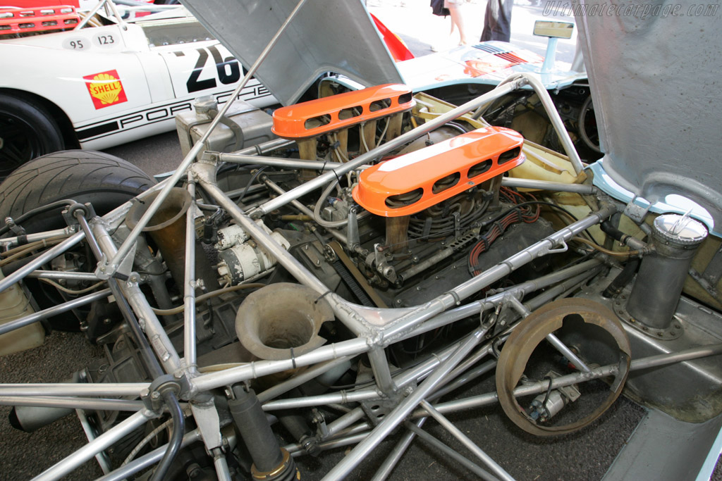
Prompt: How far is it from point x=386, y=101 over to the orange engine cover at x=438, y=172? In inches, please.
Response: 23.1 in

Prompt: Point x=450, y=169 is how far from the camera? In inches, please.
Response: 48.7 in

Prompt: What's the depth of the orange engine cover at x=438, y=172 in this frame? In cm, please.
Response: 122.4 cm

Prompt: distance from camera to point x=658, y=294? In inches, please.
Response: 51.7 in

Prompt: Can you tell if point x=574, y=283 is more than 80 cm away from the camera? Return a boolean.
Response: True

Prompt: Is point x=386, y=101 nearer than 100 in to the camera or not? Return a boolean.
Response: True

